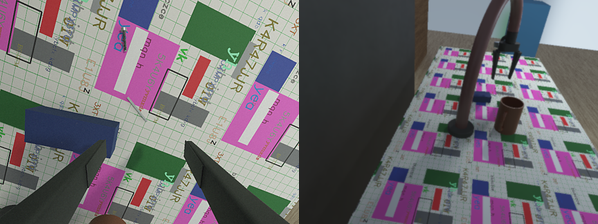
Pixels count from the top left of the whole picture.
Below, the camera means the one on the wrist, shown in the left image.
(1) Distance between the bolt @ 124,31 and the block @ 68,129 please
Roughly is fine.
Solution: Between the bolt @ 124,31 and the block @ 68,129, the distance is 6 inches.
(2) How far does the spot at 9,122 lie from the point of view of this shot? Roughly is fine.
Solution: The estimated depth of the spot at 9,122 from the camera is 8 inches.
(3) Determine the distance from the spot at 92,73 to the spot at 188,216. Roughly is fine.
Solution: The distance separating the spot at 92,73 and the spot at 188,216 is roughly 12 inches.
